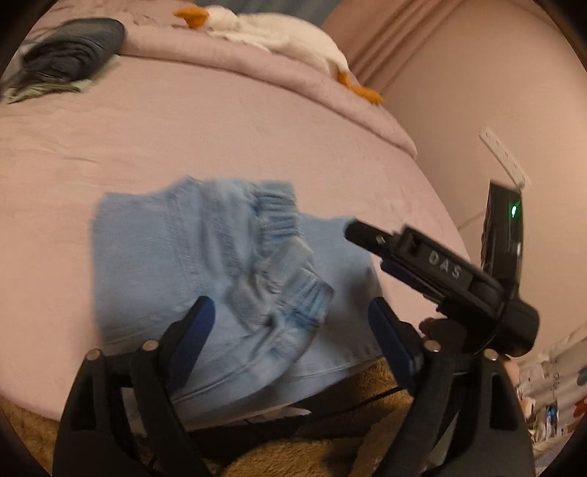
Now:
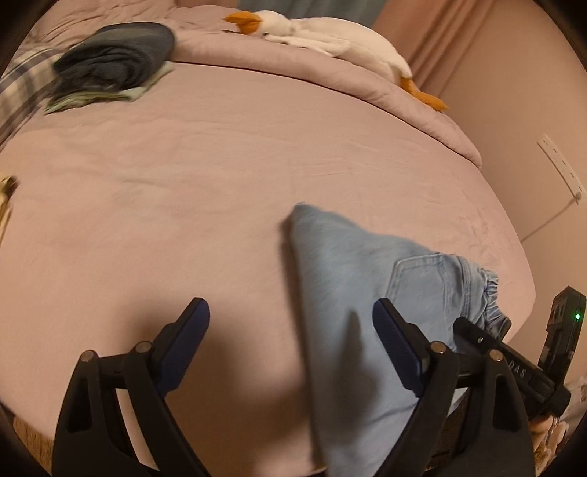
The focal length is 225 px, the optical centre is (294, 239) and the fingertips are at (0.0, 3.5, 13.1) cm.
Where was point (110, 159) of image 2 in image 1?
[56, 141]
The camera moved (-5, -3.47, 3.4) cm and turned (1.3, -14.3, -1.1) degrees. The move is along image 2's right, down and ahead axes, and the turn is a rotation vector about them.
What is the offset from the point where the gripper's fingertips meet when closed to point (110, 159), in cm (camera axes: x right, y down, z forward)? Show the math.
In image 1: (56, 141)
Lens distortion: too large to triangulate
Estimated depth: about 16.9 cm
Right of the camera: about -19.8 cm
Down from the camera: about -8.6 cm
From the fingertips = (right, down, depth) - fingertips = (-19.8, -8.6, 16.9) - (0.0, 3.5, 13.1) = (-19.8, -12.1, 3.8) cm
Is that point where the fingertips would close? no
